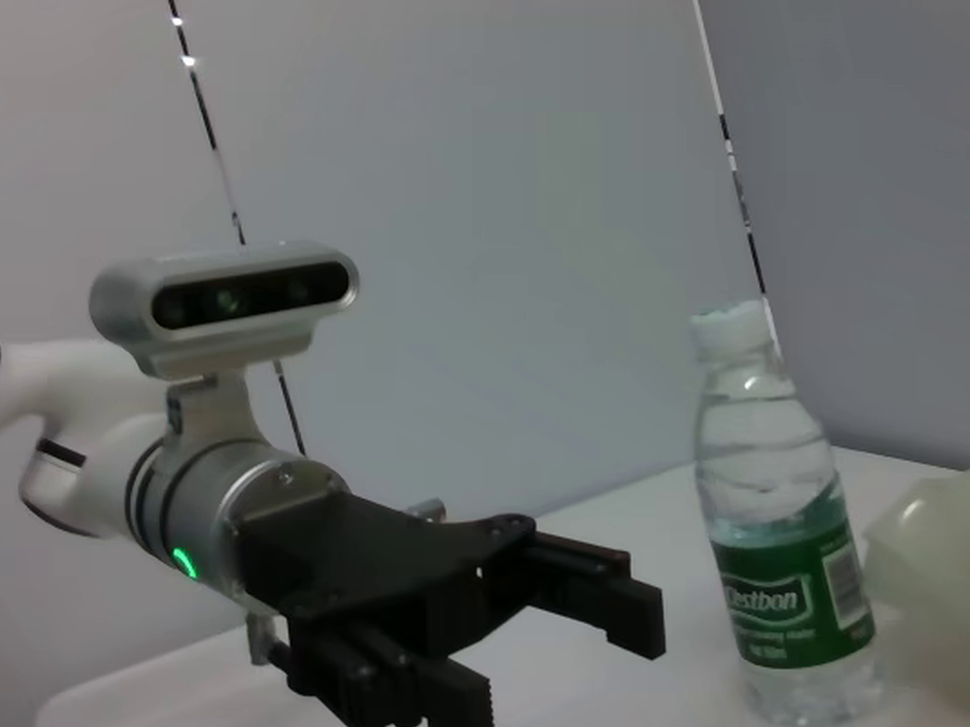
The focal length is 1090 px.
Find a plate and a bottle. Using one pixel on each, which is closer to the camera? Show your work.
Plate: at (965, 562), depth ≈ 52.0 cm
Bottle: at (778, 552), depth ≈ 44.9 cm
Comparison: 44.9 < 52.0
Closer: bottle
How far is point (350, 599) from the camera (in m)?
0.30
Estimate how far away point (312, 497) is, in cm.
38.0
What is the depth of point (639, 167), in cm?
89.7
